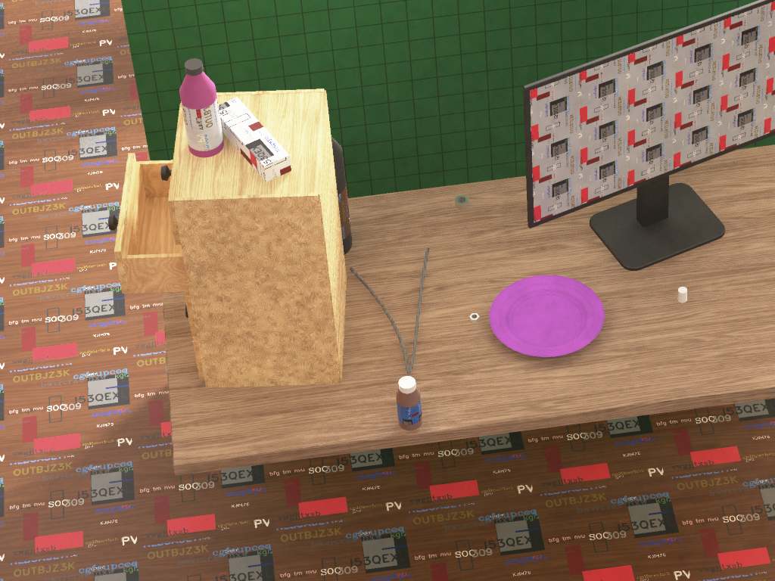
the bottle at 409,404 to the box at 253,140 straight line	0.5 metres
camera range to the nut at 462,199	4.7 metres
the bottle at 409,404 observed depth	4.2 metres
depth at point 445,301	4.5 metres
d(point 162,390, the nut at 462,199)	1.0 metres
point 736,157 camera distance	4.7 metres
